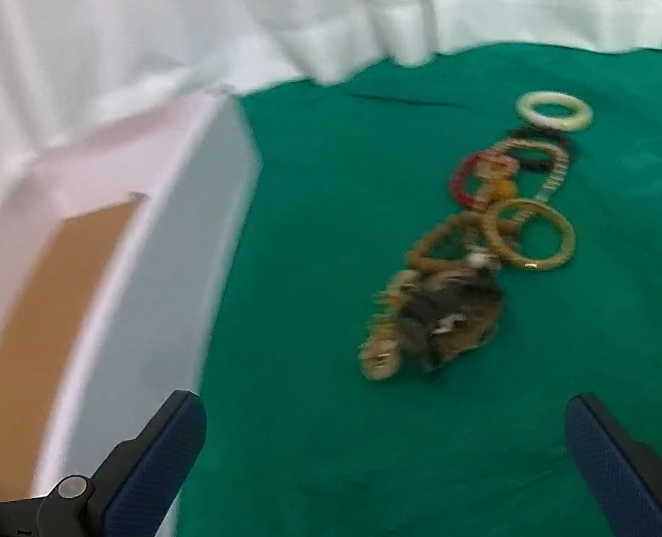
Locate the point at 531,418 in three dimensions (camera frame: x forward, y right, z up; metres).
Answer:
(0.207, 0.108, -0.083)

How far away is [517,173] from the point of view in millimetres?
351

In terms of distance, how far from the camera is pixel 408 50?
21.70 inches

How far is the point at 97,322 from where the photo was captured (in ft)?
0.67

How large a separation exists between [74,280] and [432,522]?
16.40 inches

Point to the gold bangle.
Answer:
(531, 234)

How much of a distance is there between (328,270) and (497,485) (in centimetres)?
19.7

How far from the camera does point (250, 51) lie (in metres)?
0.58

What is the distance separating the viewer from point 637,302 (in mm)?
232

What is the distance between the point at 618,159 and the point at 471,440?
305 mm

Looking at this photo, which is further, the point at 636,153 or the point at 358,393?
the point at 636,153

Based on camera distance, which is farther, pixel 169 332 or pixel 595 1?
pixel 595 1

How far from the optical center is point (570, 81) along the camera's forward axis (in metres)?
0.45

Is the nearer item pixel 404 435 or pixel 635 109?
pixel 404 435

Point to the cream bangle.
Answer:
(555,111)

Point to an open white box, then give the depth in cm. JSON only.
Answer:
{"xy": [157, 259], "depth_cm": 25.9}

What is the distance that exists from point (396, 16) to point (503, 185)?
0.34 metres

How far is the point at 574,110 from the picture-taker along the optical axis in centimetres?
40.4

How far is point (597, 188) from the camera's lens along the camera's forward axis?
31.4 cm

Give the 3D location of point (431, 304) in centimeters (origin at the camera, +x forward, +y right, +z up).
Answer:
(23.4, 5.6, -2.0)
